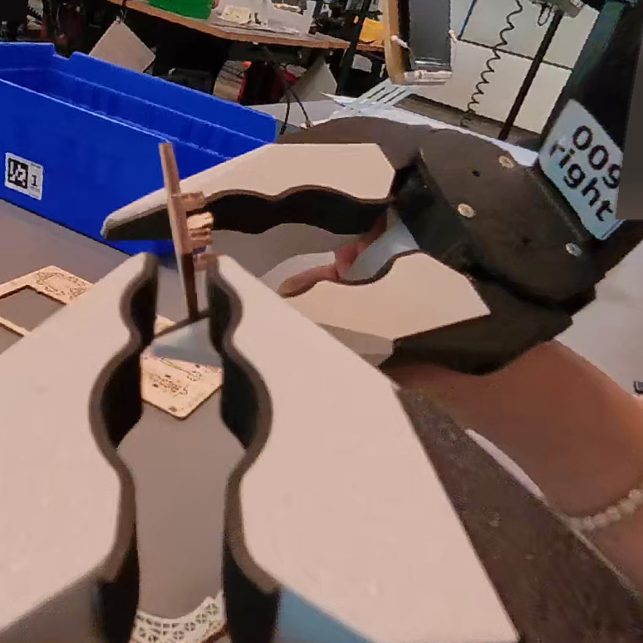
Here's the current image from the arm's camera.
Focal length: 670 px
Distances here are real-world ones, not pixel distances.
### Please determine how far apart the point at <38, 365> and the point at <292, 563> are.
4.9 cm

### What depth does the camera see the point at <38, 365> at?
9.4 cm

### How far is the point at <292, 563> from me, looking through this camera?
7.2 cm

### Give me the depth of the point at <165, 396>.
37.2 cm

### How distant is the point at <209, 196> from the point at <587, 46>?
299.3 cm

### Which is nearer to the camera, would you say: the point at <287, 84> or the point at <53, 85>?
the point at <53, 85>

